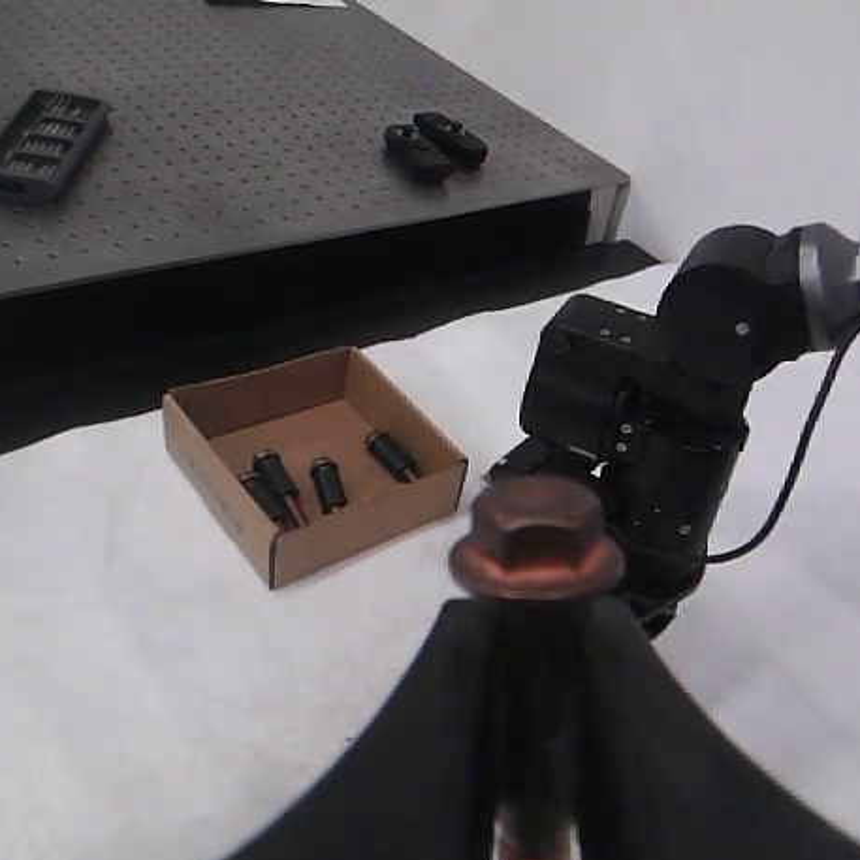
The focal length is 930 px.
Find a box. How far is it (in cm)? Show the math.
Location: (215, 473)
Edge pixels: (203, 500), (417, 406)
Span in the image = sqrt((417 - 203)^2 + (500 - 406)^2) = 234 px
Physical span: about 15.9 cm
Depth = focal length * physical span / span in the image = 930 * 15.9 / 234 = 63.2 cm
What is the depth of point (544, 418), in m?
0.453
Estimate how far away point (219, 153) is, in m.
0.899
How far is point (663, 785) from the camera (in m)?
0.076
